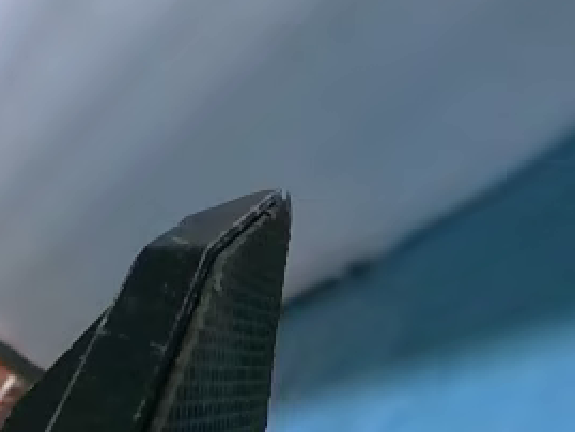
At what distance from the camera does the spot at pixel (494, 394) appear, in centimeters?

49 cm

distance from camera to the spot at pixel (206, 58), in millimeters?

691 mm

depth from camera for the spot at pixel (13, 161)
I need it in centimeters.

92 cm

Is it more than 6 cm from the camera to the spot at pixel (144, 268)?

Yes

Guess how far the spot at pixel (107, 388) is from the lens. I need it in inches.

3 in

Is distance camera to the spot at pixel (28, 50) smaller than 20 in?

No

